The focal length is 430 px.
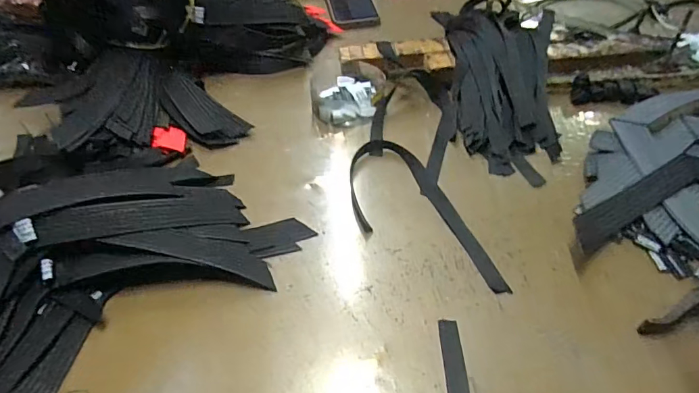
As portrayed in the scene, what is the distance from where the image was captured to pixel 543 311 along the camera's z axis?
1.272ft

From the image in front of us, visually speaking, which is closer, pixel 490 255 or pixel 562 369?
pixel 562 369

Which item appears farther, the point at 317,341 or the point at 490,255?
the point at 490,255

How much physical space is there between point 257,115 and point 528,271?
0.38 m

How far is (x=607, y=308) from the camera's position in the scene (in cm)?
38.8

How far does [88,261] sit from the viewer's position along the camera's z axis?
1.304 feet

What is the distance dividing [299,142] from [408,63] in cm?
19.6

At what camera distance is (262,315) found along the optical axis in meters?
0.39

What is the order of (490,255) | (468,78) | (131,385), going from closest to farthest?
(131,385) < (490,255) < (468,78)

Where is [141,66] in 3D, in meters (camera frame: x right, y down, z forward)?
(-0.264, -0.165, 0.549)

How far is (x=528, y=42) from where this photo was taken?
59.7cm

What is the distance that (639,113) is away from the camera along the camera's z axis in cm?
54.8

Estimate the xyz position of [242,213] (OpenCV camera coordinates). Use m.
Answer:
(-0.115, 0.019, 0.465)

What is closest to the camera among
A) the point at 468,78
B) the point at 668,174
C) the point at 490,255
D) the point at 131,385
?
the point at 131,385

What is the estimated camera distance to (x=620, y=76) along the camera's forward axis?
1.944 ft

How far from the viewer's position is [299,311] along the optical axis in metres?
0.39

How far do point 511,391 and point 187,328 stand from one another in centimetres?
27.8

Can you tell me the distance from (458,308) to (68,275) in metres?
0.35

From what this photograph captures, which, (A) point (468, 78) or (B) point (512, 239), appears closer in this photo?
(B) point (512, 239)

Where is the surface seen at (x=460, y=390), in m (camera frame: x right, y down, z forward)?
(0.088, 0.153, 0.341)

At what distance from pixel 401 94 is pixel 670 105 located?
1.112 ft

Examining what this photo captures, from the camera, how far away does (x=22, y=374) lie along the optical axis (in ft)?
1.17

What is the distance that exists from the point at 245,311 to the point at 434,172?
0.847 feet
